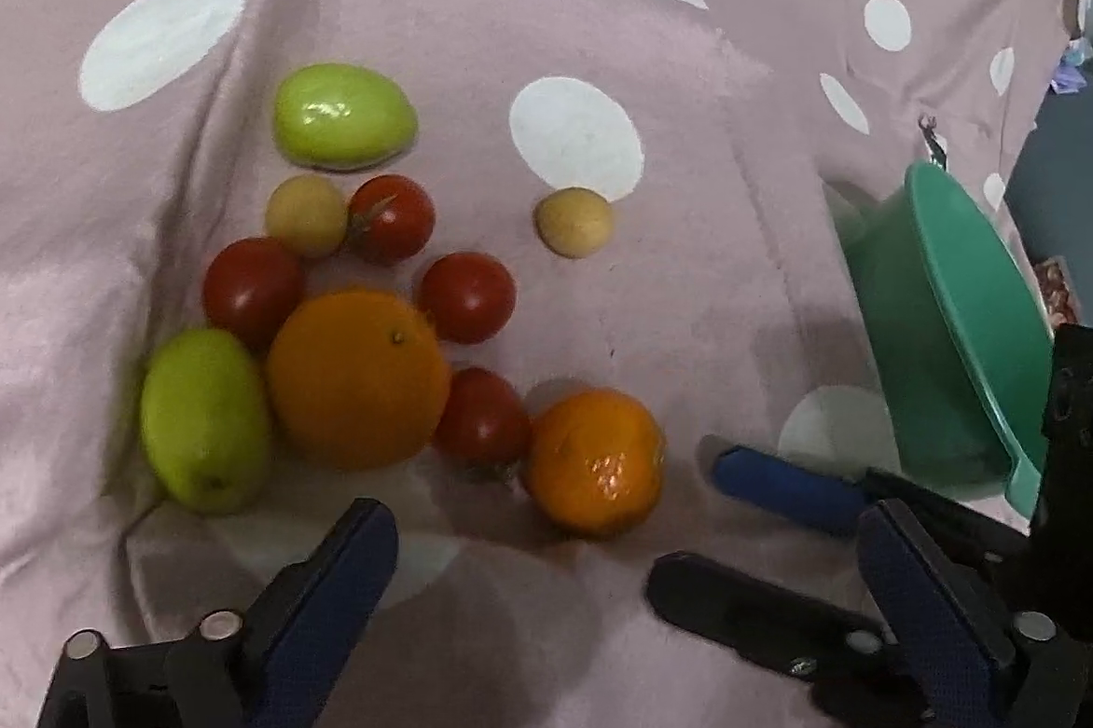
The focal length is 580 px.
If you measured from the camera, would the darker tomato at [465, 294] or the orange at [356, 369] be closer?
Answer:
The orange
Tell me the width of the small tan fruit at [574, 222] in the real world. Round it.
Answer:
0.03 meters
